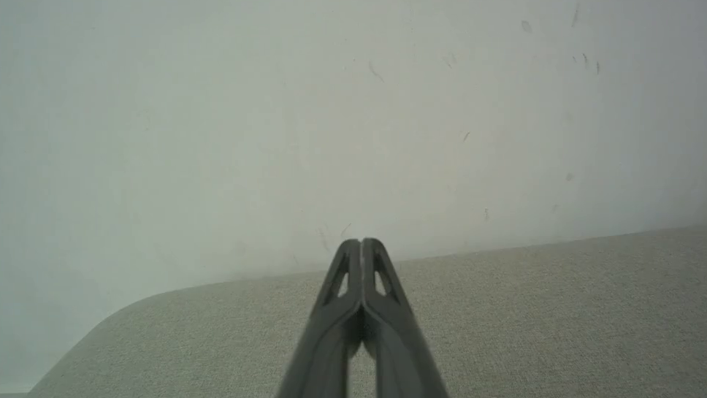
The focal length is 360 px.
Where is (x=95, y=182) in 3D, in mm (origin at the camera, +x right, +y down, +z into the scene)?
(-384, -25, 544)

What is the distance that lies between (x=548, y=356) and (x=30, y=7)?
688 mm

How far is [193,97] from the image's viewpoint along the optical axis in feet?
1.597

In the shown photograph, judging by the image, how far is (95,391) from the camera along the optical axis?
33.7 centimetres

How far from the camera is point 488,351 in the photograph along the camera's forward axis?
27.9 centimetres

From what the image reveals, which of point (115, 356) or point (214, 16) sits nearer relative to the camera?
point (115, 356)

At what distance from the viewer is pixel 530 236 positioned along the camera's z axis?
0.560m

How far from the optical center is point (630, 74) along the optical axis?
44.6 cm

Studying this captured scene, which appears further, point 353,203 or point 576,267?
point 353,203

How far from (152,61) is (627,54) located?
0.617 m

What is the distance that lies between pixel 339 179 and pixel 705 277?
0.425 m

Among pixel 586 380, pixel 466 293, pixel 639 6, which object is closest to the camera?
pixel 586 380

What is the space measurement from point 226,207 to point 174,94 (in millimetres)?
174

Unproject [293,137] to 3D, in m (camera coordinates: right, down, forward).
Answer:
(-0.084, -0.085, 0.505)

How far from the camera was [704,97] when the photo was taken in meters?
0.452

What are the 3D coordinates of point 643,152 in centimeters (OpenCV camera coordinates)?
(42.0, -6.8, 48.9)

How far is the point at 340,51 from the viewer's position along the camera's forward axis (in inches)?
17.87

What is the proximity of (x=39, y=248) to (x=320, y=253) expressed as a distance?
464 millimetres

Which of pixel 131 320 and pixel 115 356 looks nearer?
pixel 115 356

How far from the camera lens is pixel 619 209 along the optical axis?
0.531 metres

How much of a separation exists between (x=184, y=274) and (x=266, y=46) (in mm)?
399

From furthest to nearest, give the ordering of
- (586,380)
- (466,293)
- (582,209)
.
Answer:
(582,209) > (466,293) > (586,380)

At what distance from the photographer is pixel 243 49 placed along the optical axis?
0.458 m
